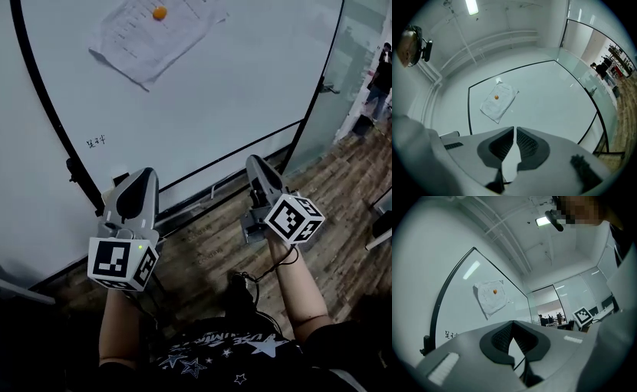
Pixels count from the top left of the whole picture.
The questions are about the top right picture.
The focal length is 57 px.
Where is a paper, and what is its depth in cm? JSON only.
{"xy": [498, 101], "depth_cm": 42.3}
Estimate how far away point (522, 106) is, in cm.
39.5
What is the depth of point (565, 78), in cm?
48.9
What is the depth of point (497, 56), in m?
1.480
